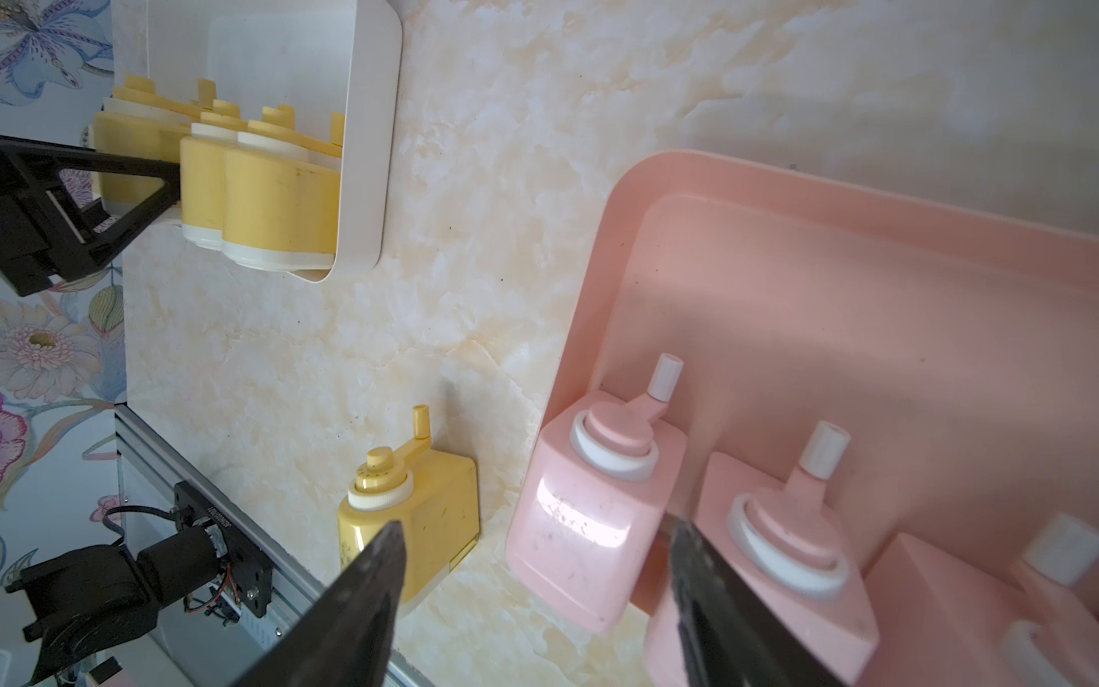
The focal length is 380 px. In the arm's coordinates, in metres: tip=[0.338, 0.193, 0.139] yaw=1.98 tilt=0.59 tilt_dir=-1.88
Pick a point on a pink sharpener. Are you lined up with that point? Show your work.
Pink sharpener: pixel (589, 518)
Spot straight below the gripper: (602, 465)
Offset right in the image ≈ -0.003 m
Offset up in the image ≈ -0.017 m
Image right, in the arm's axes = (cos(yaw), sin(yaw)) = (cos(1.98), sin(1.98)) = (-0.398, 0.917)
Image up, in the arm's axes = (-sin(yaw), cos(yaw)) = (-0.917, -0.398)
Move = offset right · image right + offset up · image up = -0.003 · (-0.398, 0.917) + (-0.017) · (-0.917, -0.398) = (0.017, 0.004) m
New position = tip + move = (0.338, 0.193) + (0.017, 0.004) = (0.355, 0.197) m
Distance to move = √(0.017² + 0.004²) = 0.017 m
Lined up (within 0.02 m)? 0.017 < 0.02, so yes
